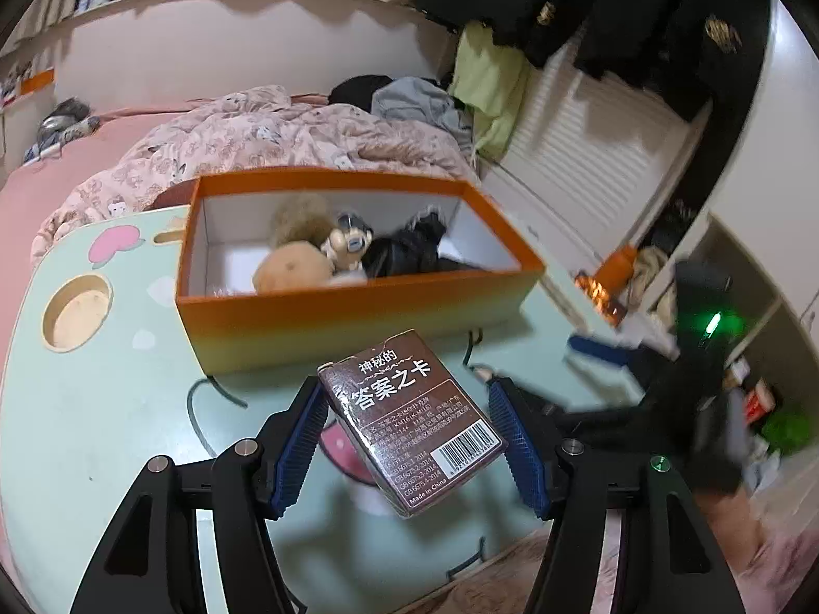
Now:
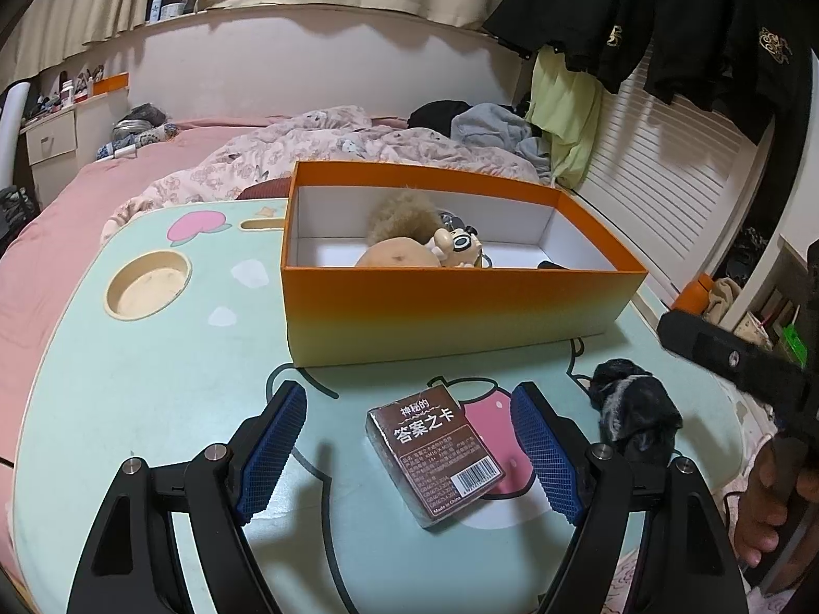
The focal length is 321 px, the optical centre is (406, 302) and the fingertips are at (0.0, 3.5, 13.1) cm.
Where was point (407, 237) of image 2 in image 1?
[303, 241]
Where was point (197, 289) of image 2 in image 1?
[119, 313]
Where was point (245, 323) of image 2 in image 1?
[163, 344]
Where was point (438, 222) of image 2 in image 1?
[334, 223]
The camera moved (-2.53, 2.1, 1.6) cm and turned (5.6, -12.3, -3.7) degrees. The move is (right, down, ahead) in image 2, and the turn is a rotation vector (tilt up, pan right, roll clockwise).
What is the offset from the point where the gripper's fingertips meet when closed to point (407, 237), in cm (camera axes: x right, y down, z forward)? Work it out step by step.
In image 1: (303, 241)
Lens distortion: too large to triangulate
Estimated depth: about 25.0 cm
Right of the camera = (x - centre x) * depth / focal length = (407 - 406) * 25.0 / 321 = 0.1 cm
Down from the camera = (y - centre y) * depth / focal length = (237 - 302) * 25.0 / 321 = -5.1 cm
From the fingertips = (right, down, depth) - fingertips = (0.1, -5.1, 25.0) - (0.0, 3.5, 13.1) = (0.1, -8.6, 11.9) cm
Between the fingers? no
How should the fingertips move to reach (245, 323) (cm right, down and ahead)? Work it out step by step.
In image 1: (163, 344)
Lens distortion: too large to triangulate
Estimated depth: about 16.6 cm
Right of the camera: about -9.1 cm
Down from the camera: about 1.2 cm
From the fingertips = (right, down, depth) - fingertips = (-9.1, 1.2, 16.6) - (0.0, 3.5, 13.1) = (-9.1, -2.3, 3.5) cm
Between the fingers? no
